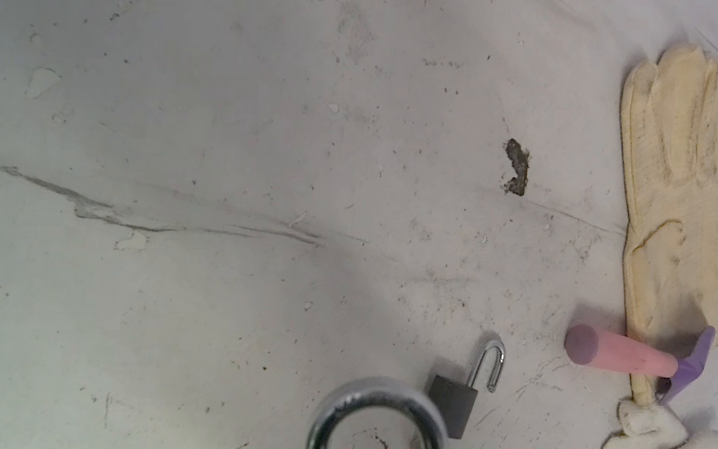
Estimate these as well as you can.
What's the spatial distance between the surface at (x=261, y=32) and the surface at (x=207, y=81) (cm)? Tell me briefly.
Somewhere around 2.9 cm.
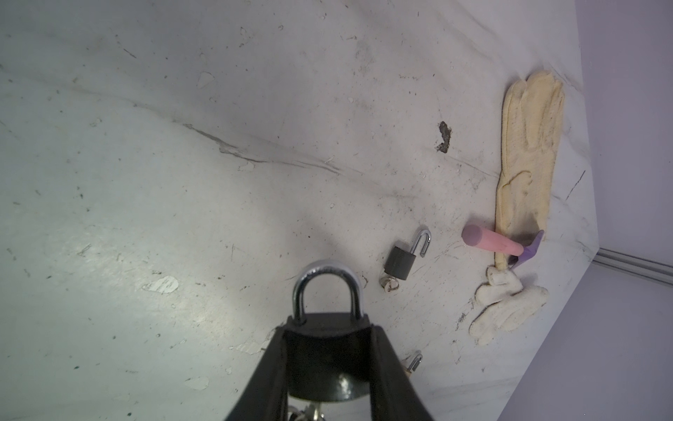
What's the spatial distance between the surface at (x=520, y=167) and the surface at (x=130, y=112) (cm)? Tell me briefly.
Somewhere around 42.1 cm.
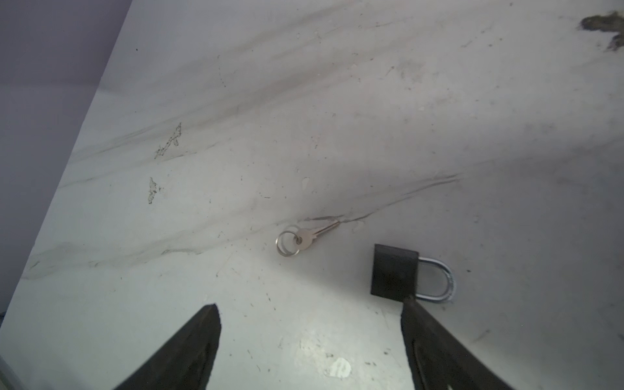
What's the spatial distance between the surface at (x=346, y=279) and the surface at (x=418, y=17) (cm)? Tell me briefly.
Somewhere around 21.1 cm.
